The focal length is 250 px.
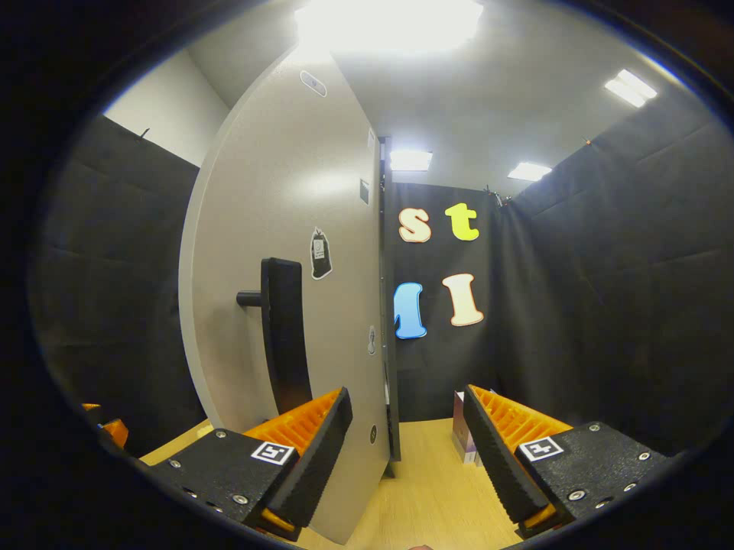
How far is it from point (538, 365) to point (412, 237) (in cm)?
91.1

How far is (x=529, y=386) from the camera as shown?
0.760 metres

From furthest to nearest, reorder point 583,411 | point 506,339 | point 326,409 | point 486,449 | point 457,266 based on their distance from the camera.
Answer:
point 457,266, point 506,339, point 583,411, point 326,409, point 486,449

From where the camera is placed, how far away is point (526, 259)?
98.4cm

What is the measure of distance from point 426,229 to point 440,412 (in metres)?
1.022

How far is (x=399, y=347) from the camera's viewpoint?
1.015 metres

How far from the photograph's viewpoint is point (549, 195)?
33.29 inches

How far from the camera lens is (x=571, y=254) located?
70.9 cm

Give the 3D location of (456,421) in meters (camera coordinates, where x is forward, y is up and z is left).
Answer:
(0.554, -0.484, -0.242)

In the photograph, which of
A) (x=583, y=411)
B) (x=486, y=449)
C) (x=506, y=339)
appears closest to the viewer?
(x=486, y=449)

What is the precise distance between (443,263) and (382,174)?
800 millimetres

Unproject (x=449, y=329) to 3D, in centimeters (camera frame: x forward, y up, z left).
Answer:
(102.9, -28.1, -36.5)

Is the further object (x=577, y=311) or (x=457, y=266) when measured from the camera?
(x=457, y=266)

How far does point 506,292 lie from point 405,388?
2.267ft

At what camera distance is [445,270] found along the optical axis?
1141mm

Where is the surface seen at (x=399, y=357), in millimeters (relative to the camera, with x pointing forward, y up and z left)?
(999, -405, -133)

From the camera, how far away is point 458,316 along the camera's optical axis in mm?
1046

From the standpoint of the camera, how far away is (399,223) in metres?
1.237

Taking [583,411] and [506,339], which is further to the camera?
[506,339]

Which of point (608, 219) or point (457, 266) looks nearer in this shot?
point (608, 219)

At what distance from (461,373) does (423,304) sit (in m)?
0.405

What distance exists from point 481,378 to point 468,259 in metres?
0.672

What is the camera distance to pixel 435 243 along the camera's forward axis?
3.936ft
